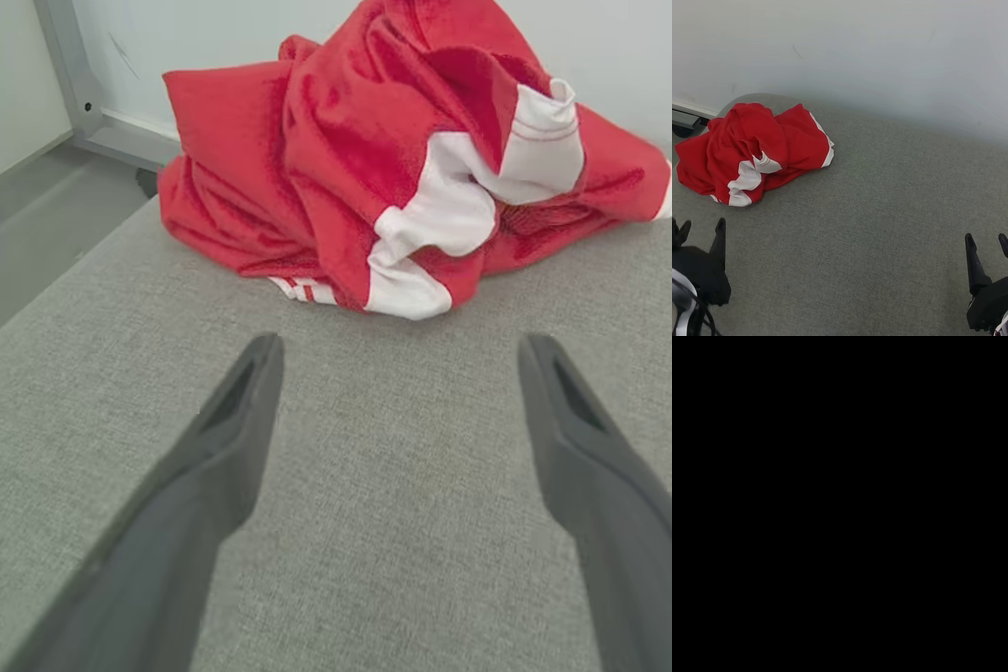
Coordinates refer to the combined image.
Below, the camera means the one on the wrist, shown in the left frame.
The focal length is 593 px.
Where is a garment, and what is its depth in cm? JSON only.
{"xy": [406, 138], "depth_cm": 23.3}
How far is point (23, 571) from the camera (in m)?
0.201
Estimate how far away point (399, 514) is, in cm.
22.2
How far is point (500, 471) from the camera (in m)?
0.232
